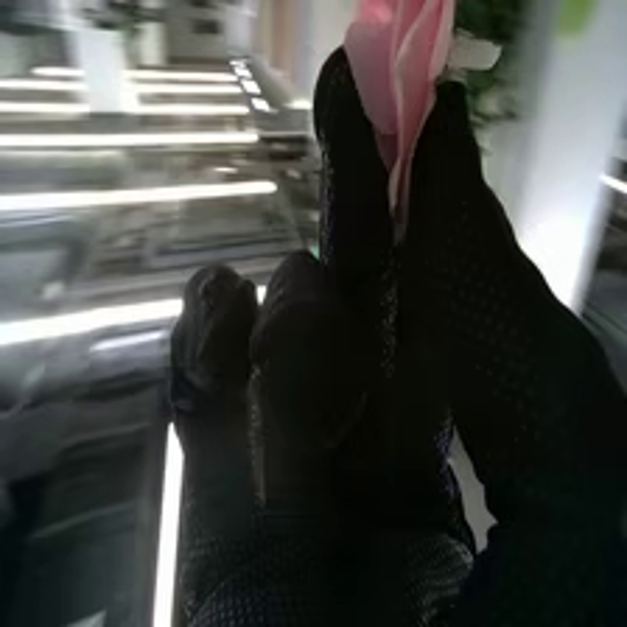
the surface at (499, 180) / the surface at (480, 121) distance: 0.32 m
the surface at (480, 121) depth value: 2.50 m
the surface at (499, 180) depth from viewpoint: 2.56 m
